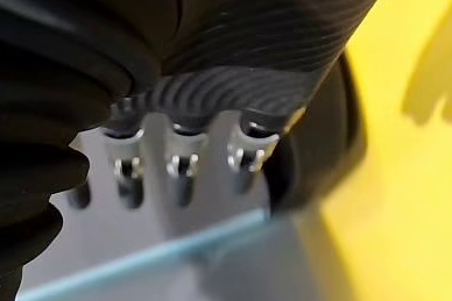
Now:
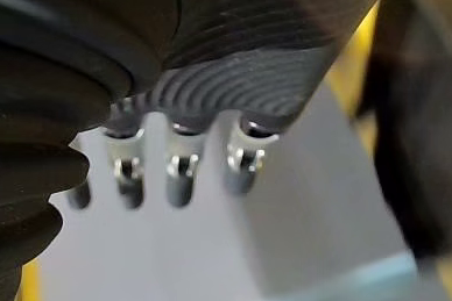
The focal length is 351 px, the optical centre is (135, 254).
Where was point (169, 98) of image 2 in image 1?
on the gripper
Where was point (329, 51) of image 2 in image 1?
on the gripper
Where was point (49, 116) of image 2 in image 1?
on the gripper
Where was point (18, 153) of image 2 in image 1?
on the gripper
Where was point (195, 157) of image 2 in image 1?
on the gripper
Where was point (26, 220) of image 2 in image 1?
on the gripper
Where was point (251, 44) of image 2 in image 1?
on the gripper
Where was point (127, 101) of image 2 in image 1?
on the gripper
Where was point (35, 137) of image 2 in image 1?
on the gripper
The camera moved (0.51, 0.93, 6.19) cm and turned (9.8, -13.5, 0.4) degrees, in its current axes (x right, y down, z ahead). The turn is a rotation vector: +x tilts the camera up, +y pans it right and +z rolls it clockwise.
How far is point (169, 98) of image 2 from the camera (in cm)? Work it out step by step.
Same point in image 1: it moves with the camera, so can't triangulate
Depth ≈ 8.7 cm
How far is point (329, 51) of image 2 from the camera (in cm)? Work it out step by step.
Same point in image 1: it moves with the camera, so can't triangulate
Depth ≈ 7.9 cm
